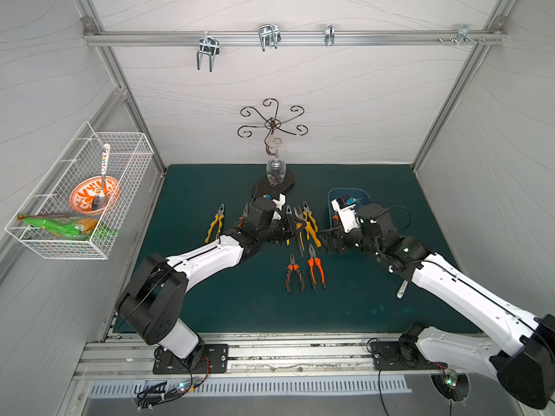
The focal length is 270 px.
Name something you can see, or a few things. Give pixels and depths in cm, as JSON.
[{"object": "black orange long nose pliers", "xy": [293, 266], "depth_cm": 92.0}, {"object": "orange combination pliers", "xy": [313, 259], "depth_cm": 92.9}, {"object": "clear wine glass", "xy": [275, 170], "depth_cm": 98.2}, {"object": "dark oval stand base", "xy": [289, 178], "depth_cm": 116.6}]
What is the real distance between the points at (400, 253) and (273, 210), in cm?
30.6
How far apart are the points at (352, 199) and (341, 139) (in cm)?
60.0
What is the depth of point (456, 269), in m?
0.51
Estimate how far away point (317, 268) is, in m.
0.92
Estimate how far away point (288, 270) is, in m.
0.91
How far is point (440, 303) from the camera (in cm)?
51.2
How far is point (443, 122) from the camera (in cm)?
107.0
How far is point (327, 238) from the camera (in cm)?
68.7
